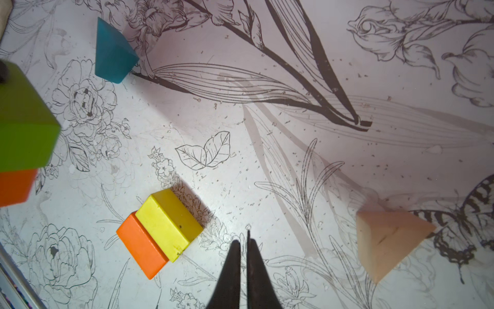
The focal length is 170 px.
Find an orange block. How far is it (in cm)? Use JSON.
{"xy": [143, 248], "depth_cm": 17.6}
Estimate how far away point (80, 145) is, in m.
0.23
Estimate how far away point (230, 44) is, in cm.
18.4
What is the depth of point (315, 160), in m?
0.17
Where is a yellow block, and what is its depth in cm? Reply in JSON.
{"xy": [165, 218], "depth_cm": 16.9}
